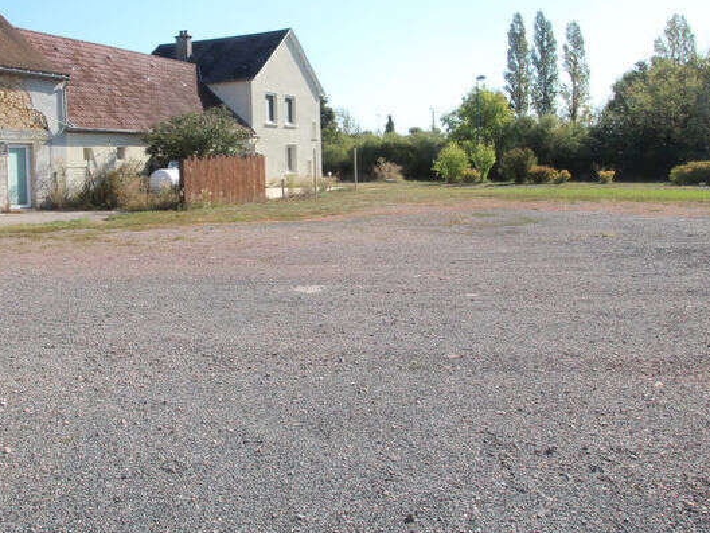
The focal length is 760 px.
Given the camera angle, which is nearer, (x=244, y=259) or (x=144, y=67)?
(x=244, y=259)

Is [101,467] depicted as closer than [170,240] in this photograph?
Yes

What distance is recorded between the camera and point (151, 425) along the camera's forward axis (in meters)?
4.23

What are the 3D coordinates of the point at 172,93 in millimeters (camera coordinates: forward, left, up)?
(29905, 7478, 7085)

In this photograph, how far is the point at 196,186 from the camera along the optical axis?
75.4 ft

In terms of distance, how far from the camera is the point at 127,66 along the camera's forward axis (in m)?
28.5

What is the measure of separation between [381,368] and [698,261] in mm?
6592

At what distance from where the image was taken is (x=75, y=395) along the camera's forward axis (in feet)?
15.5

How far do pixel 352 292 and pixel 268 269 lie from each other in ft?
6.63

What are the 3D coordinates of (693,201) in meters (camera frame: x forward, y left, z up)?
(22.34, -9.39, 1.93)

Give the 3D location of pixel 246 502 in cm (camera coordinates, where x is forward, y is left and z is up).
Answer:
(337, 48, -101)

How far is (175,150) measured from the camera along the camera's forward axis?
24794 millimetres

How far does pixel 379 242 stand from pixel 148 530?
10208mm

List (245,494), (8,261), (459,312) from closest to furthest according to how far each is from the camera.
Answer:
(245,494), (459,312), (8,261)

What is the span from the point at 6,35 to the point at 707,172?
2801 centimetres

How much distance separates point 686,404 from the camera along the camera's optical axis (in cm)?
475

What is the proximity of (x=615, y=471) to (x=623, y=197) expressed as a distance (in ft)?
73.5

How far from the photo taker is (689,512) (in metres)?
3.43

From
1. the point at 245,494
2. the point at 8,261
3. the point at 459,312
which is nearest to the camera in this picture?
the point at 245,494

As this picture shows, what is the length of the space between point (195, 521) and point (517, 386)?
248 centimetres

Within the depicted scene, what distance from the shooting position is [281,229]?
15.8 metres

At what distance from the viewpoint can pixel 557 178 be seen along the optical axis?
40097 mm

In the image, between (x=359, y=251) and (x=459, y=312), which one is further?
(x=359, y=251)
